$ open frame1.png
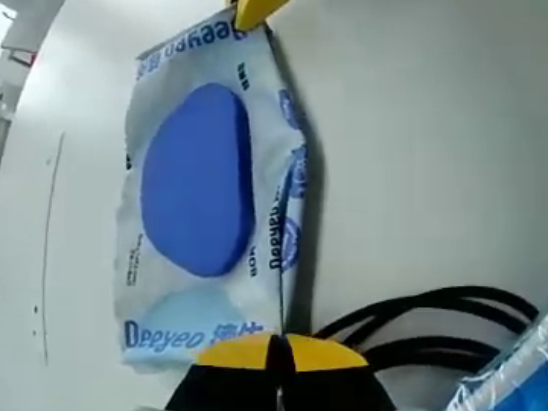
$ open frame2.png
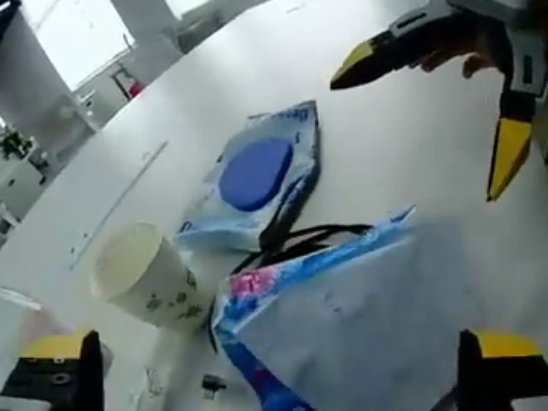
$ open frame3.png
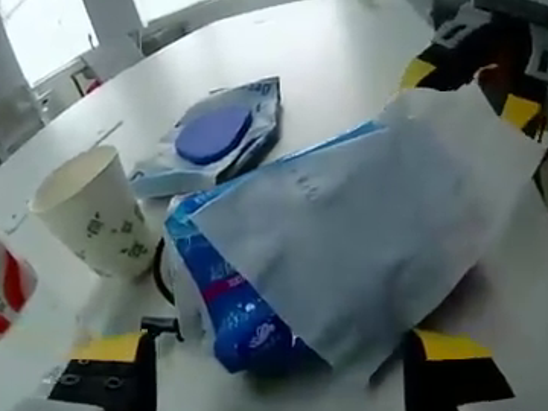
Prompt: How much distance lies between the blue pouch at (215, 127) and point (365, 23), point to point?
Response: 0.553m.

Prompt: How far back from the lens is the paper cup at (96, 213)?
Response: 0.173m.

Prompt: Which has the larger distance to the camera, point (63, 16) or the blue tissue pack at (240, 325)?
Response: Point (63, 16).

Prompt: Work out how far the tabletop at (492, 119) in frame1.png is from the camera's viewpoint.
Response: 0.112m.

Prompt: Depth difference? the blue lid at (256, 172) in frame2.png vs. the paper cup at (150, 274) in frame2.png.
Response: 0.139m.

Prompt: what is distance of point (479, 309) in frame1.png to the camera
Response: 0.098m.

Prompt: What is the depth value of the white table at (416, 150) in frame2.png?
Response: 0.285m.

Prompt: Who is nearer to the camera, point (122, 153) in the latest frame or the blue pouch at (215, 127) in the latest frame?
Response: The blue pouch at (215, 127) in the latest frame.

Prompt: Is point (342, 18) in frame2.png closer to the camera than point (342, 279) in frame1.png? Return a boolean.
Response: False

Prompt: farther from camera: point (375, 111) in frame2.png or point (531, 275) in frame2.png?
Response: Point (375, 111) in frame2.png.

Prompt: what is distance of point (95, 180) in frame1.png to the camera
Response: 0.275m.

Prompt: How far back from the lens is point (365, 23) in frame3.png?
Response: 0.659m.

